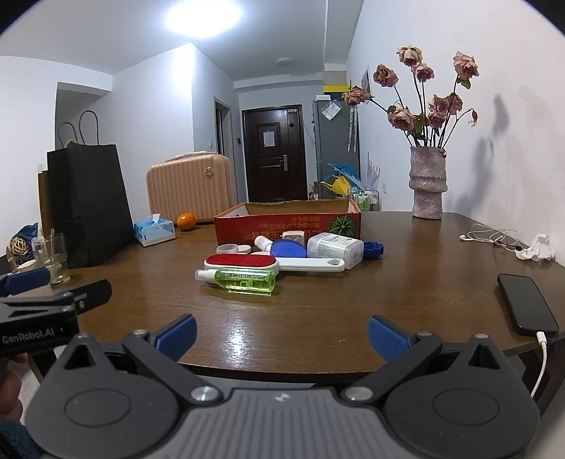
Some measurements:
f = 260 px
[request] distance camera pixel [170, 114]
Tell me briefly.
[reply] Roughly 2680 mm from the viewpoint.
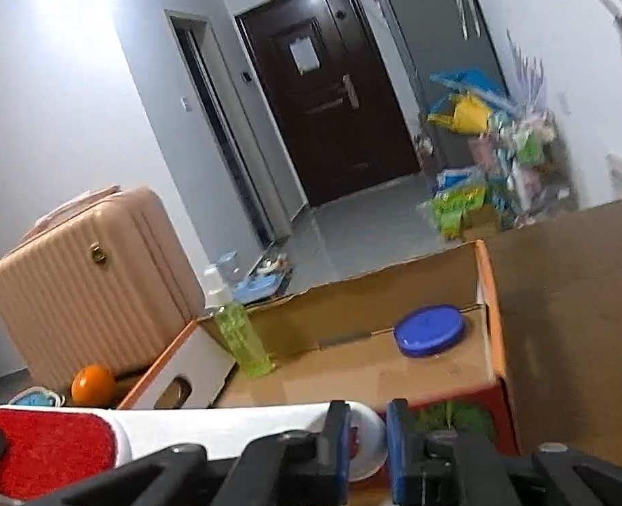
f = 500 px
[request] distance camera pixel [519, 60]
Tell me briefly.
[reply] Roughly 2121 mm from the viewpoint.
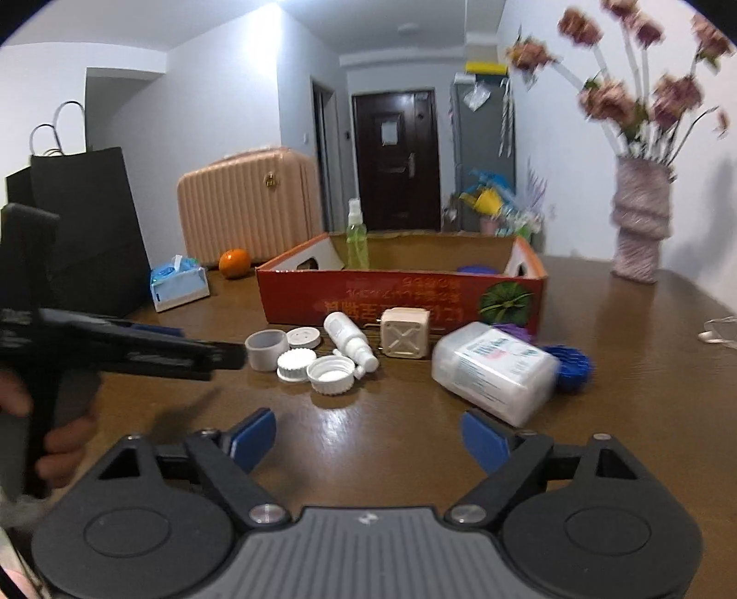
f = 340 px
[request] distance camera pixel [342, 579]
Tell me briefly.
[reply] Roughly 41 mm from the viewpoint.
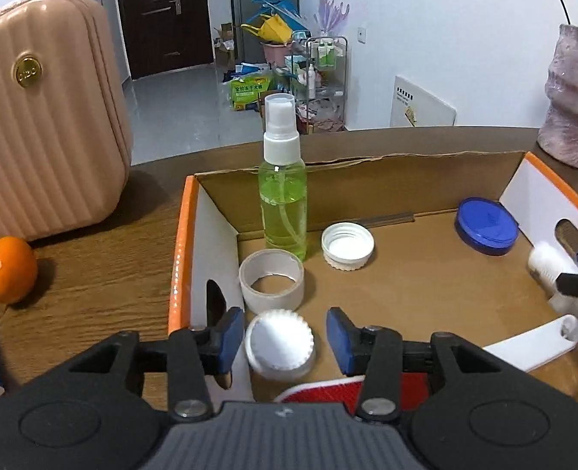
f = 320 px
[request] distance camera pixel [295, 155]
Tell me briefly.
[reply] Roughly 191 mm from the viewpoint.
